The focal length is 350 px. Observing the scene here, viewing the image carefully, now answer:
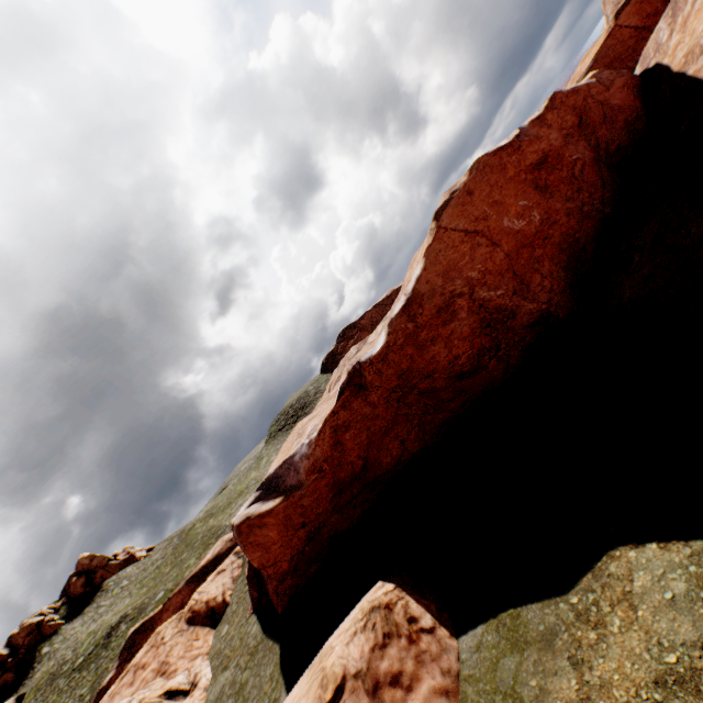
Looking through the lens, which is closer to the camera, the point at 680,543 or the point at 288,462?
the point at 680,543

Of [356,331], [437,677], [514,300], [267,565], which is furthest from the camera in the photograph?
[356,331]

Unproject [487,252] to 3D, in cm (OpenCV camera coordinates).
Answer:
(649, -476, 1683)

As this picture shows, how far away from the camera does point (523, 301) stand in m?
16.9

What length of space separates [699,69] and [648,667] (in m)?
26.5

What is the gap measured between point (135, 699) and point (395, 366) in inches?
904

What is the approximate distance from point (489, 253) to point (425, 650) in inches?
617

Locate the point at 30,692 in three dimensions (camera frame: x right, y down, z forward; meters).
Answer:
(-38.73, 41.12, 42.38)

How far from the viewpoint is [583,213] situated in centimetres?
1898

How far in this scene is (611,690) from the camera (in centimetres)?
722

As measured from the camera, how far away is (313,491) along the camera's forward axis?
1833 cm

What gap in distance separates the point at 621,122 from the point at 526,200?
38.7ft

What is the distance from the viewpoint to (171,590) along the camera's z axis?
128 ft

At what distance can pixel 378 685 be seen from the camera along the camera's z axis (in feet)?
32.7

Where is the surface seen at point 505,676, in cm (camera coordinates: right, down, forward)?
(392, 824, 892)

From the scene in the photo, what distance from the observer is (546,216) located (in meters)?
17.8

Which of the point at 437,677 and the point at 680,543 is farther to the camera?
the point at 437,677

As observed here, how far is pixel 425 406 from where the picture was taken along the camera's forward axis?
61.7ft

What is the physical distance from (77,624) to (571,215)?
7645 centimetres

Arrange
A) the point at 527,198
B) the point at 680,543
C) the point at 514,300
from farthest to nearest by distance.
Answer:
the point at 527,198 → the point at 514,300 → the point at 680,543

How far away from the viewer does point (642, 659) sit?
7.20 metres

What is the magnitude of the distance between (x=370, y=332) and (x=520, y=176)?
151 ft

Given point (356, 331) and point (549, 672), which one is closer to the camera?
point (549, 672)
